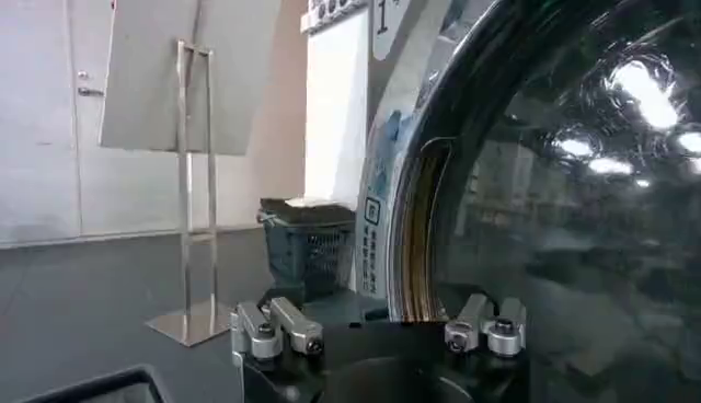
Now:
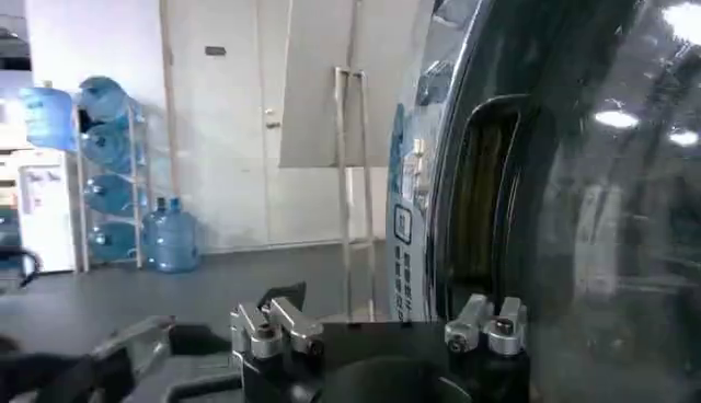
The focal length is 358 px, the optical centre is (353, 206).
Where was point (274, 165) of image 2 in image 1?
[91, 142]
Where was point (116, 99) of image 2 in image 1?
out of view
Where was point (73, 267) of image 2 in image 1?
out of view
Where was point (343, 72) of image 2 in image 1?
[187, 49]
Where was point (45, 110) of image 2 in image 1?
out of view
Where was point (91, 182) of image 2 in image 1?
out of view
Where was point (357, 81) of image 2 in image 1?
[203, 61]
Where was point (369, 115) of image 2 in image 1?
[216, 99]
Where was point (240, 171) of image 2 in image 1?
[37, 144]
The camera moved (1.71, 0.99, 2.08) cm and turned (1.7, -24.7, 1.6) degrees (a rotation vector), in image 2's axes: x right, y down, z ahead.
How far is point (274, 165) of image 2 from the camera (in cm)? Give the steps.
Same point in image 1: (91, 142)
Lens distortion: small
With the camera's turn undone = (91, 142) rotated by (-1.7, 24.7, -1.6) degrees = (280, 167)
Parallax in x = 280 - 274 = 6 px, too small to triangulate
Estimated depth ≈ 306.0 cm
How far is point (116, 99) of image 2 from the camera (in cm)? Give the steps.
Same point in image 1: out of view, so can't triangulate
Estimated depth ≈ 241.6 cm
